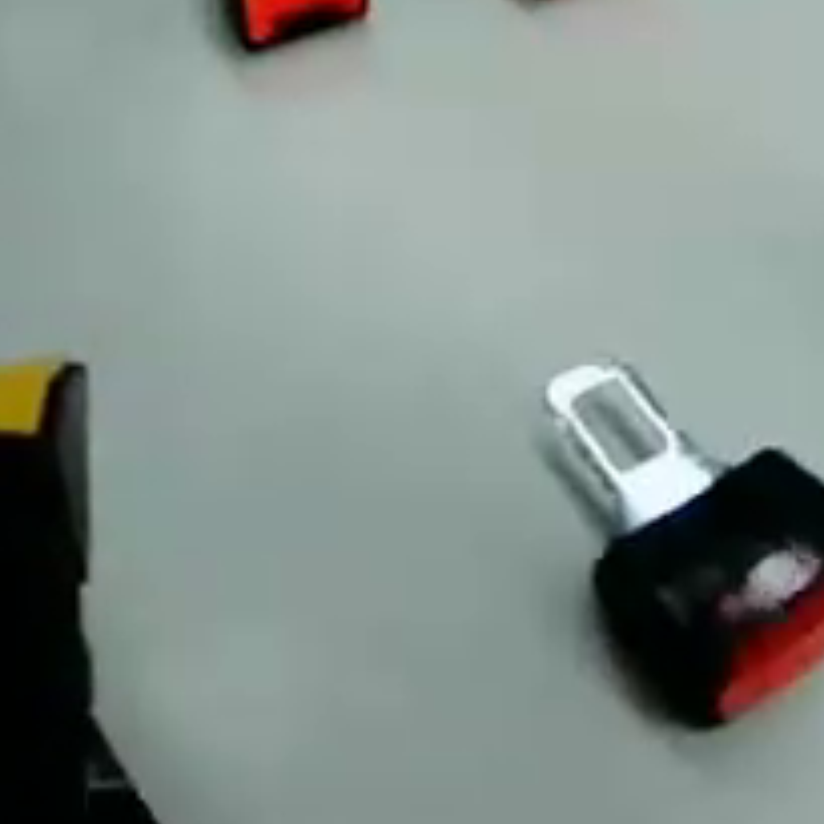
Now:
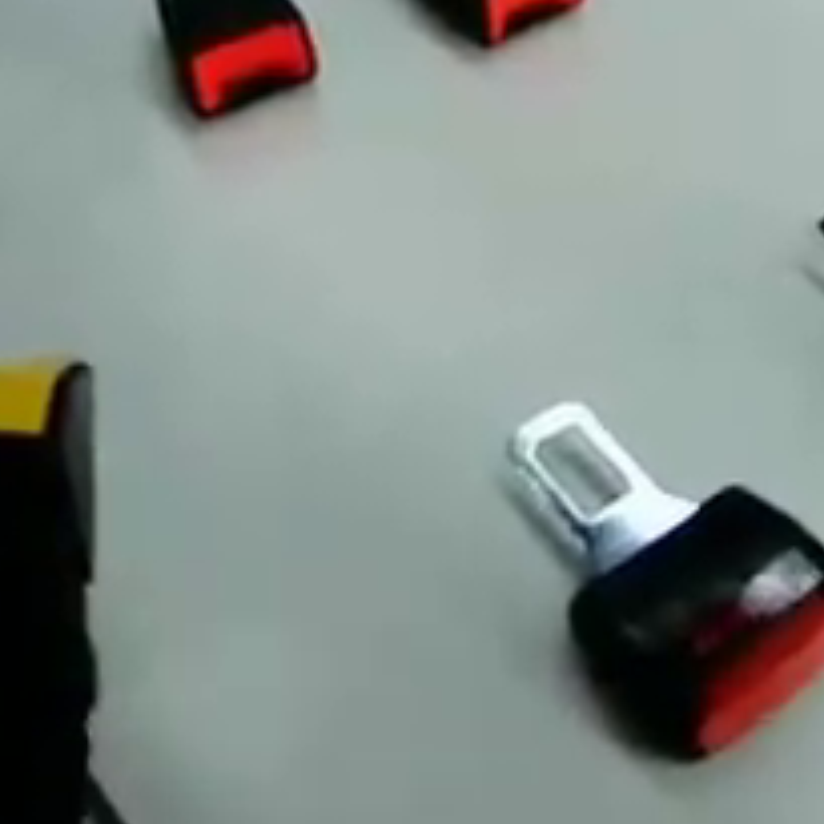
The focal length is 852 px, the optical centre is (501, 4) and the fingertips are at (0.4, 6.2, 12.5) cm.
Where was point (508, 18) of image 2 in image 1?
out of view
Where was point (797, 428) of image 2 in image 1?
out of view
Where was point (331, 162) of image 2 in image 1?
[382, 103]
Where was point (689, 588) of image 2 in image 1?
[718, 553]
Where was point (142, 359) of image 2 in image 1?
[177, 302]
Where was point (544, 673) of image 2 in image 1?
[566, 633]
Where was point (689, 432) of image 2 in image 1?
[730, 393]
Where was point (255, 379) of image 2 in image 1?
[293, 322]
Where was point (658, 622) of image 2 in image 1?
[686, 586]
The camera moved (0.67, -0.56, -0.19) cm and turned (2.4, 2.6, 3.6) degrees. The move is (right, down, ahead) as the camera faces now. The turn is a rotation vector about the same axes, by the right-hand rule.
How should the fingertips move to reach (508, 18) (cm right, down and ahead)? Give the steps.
Match in image 1: out of view, so can't triangulate
Depth ≈ 31.4 cm
Right of the camera = (x − centre x) × depth / focal length = (508 − 501) × 31.4 / 852 = 0.3 cm
Down from the camera = (y − centre y) × depth / focal length = (18 − 4) × 31.4 / 852 = 0.5 cm
Offset = (right, down, depth) − fingertips = (0.3, 0.5, 31.4) − (0.4, 6.2, 12.5) = (-0.1, -5.7, 18.9) cm
Between the fingers? no
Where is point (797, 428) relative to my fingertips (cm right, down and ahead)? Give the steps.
Match in image 1: out of view, so can't triangulate
Depth ≈ 18.5 cm
Right of the camera ≈ 7.4 cm
Down from the camera ≈ 10.6 cm
Offset = (right, down, depth) − fingertips = (7.4, 10.6, 18.5) − (0.4, 6.2, 12.5) = (7.0, 4.4, 6.0) cm
Between the fingers? no
